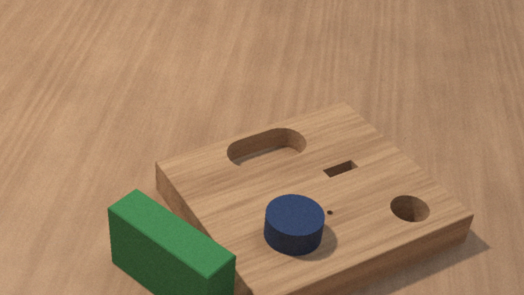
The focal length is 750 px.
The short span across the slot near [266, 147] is 3 cm.
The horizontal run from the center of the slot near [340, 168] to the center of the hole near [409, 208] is 5 cm.
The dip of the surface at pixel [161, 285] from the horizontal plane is 90°.
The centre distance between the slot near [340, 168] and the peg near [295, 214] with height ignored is 7 cm.
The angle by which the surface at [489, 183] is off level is 0°.
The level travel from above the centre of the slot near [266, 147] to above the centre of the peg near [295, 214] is 8 cm.
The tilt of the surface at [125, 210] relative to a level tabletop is 0°.
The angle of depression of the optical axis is 39°.
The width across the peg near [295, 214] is 4 cm.
